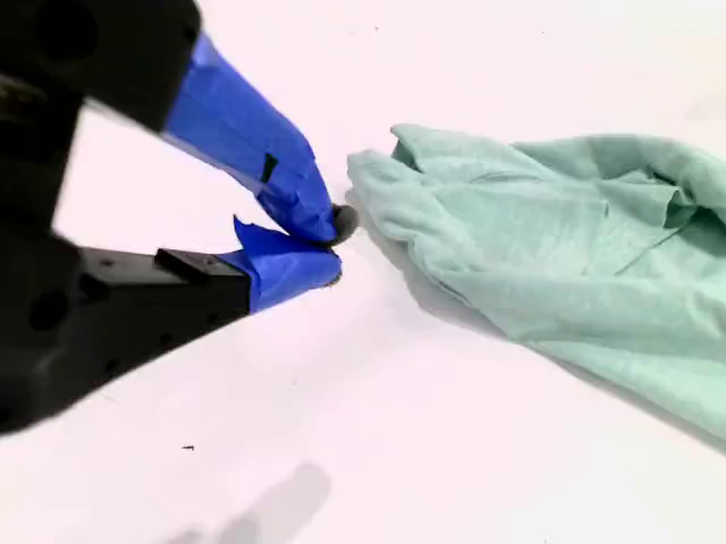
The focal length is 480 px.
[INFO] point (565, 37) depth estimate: 0.373 metres.
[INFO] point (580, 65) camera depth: 0.342 metres.
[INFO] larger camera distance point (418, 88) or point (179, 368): Point (418, 88).
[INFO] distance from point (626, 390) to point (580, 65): 0.264 metres.
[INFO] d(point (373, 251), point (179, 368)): 0.109 metres.
